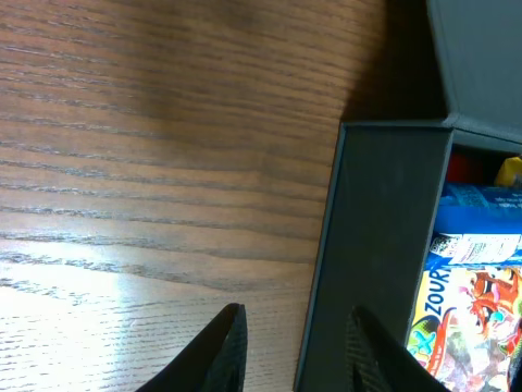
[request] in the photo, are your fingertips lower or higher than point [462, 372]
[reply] In the photo, the fingertips appear higher than point [462, 372].
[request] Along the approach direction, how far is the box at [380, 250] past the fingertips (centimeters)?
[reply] It's 7.1 centimeters.
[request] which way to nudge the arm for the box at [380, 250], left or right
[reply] Looks like right.
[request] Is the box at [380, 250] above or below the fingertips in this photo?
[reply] The box at [380, 250] appears above the fingertips in the photo.
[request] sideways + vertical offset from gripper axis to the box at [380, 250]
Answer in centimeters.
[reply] It's 4.2 centimeters right and 2.6 centimeters down.
